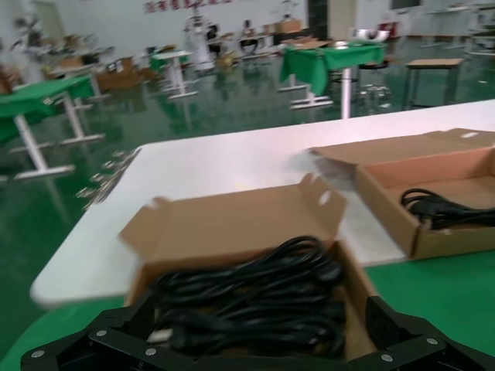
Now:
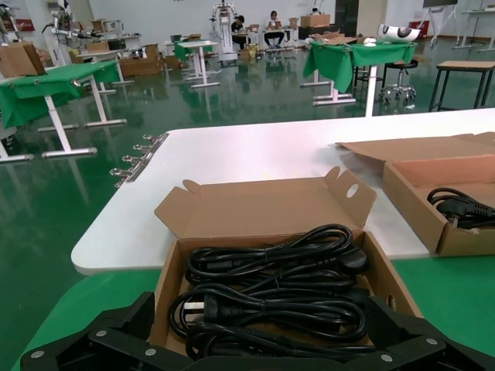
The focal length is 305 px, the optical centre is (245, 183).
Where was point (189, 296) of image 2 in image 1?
[158, 323]
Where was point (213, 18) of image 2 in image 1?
[186, 29]
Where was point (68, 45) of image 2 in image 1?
[39, 62]
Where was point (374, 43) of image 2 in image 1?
[345, 46]
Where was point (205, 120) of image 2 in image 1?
[185, 131]
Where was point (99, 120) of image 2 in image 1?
[75, 136]
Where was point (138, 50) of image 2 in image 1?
[113, 64]
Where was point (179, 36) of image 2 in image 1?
[153, 48]
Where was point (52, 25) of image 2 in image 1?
[21, 43]
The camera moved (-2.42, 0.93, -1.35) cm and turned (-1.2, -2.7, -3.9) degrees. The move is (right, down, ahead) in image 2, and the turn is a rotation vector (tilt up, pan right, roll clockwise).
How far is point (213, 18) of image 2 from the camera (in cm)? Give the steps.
Match in image 1: (186, 29)
Lens distortion: small
Corrected for the turn = (186, 29) rotated by (1.2, 2.7, 3.9) degrees = (211, 19)
Shift in x = 211 - 213 = -2 px, too small to triangulate
Estimated depth ≈ 539.1 cm
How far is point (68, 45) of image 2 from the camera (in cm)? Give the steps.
Match in image 1: (39, 62)
Lens distortion: small
Corrected for the turn = (39, 62) rotated by (1.2, 2.7, 3.9) degrees = (66, 45)
Shift in x = 66 - 68 = -2 px, too small to triangulate
Estimated depth ≈ 462.3 cm
